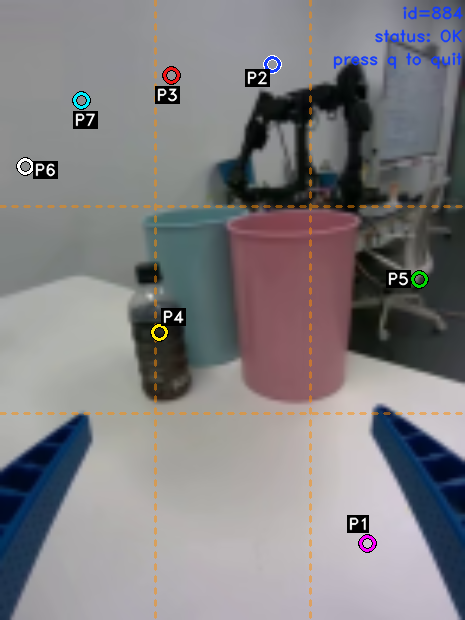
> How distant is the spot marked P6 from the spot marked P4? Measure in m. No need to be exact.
approximately 1.3 m
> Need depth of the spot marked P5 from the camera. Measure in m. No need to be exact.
approximately 3.3 m
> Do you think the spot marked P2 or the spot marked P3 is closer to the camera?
the spot marked P3
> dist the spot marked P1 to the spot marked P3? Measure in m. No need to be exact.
approximately 2.0 m
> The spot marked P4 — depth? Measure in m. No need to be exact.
approximately 0.5 m
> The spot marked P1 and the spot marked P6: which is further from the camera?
the spot marked P6
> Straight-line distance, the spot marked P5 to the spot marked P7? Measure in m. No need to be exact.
approximately 2.9 m
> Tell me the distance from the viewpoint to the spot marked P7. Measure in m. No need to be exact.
approximately 1.5 m
